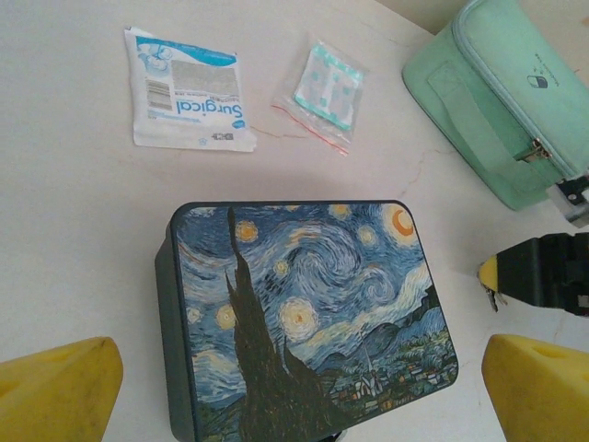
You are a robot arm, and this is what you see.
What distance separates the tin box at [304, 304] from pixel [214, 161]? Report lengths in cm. 14.9
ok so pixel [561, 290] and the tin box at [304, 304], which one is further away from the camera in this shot pixel [561, 290]
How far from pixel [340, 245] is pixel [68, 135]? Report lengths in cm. 19.9
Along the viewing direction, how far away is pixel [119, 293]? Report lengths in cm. 22.7
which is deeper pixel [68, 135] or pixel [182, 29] pixel [182, 29]
